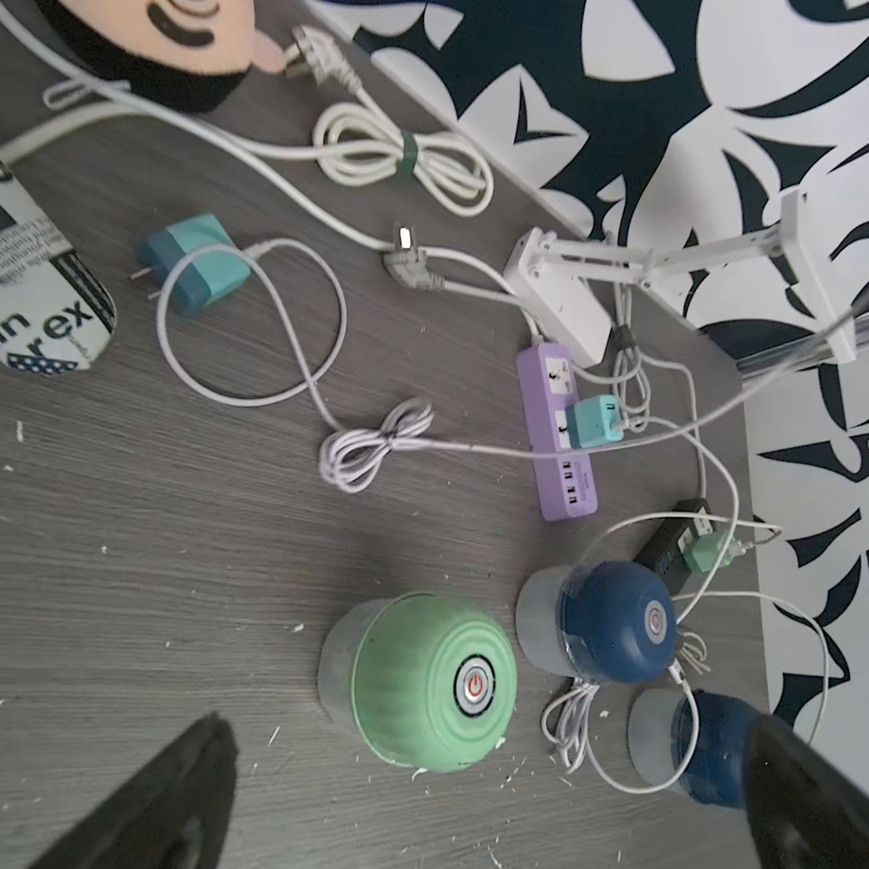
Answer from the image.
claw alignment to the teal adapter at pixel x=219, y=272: 15 cm left, then 4 cm up
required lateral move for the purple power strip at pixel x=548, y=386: Right
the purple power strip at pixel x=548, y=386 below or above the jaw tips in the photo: Above
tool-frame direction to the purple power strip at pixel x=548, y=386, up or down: Down
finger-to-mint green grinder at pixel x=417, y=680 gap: 17 cm
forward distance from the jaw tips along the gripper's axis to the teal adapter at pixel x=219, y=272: 26 cm
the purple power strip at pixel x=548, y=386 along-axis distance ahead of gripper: 41 cm
